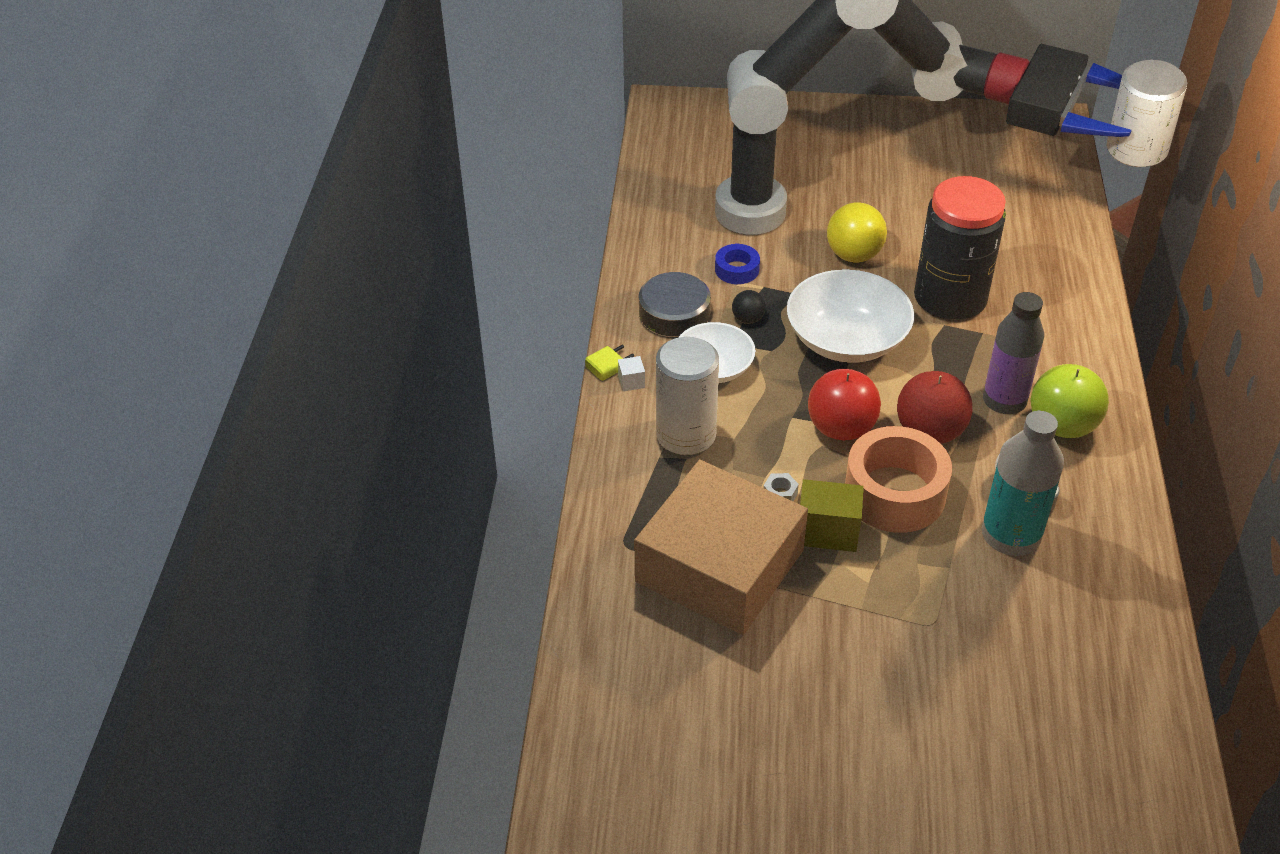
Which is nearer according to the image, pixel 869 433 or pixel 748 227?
pixel 869 433

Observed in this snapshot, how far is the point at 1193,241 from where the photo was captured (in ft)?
6.293

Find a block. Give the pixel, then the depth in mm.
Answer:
[631,373], 1664 mm

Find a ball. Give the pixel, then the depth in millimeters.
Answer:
(748, 306), 1727 millimeters

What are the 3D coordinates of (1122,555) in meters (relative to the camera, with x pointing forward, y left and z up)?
(1.512, -0.493, -0.131)

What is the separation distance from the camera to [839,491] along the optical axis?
1.504 m

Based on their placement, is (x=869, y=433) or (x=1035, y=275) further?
(x=1035, y=275)

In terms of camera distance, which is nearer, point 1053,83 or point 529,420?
point 1053,83

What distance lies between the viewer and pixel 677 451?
5.263 feet

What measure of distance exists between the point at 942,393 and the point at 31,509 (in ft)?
6.111

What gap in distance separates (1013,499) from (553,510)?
4.495 ft

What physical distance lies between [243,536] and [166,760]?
0.764 feet

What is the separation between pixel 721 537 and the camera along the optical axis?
1.444 m

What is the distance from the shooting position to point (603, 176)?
11.188ft

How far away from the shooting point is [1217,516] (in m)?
1.759

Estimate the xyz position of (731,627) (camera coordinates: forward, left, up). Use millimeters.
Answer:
(1448, -89, -196)

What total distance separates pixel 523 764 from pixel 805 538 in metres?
0.374

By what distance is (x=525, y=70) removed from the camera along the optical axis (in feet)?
12.183

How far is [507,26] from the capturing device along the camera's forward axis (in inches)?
151.77
